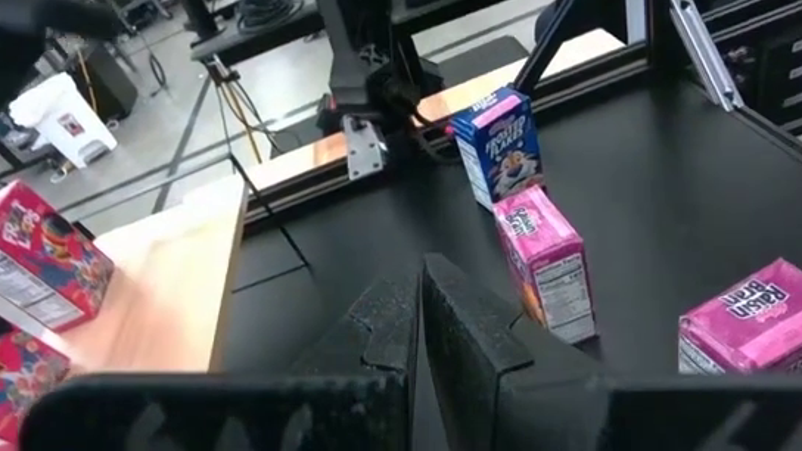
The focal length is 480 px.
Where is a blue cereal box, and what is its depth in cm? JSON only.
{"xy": [494, 127], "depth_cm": 47.7}
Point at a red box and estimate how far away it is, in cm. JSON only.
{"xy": [12, 243], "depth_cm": 37.9}
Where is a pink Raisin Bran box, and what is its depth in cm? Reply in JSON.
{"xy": [765, 327], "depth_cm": 24.1}
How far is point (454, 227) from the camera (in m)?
0.550
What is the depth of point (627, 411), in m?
0.035
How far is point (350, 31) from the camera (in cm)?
56.6
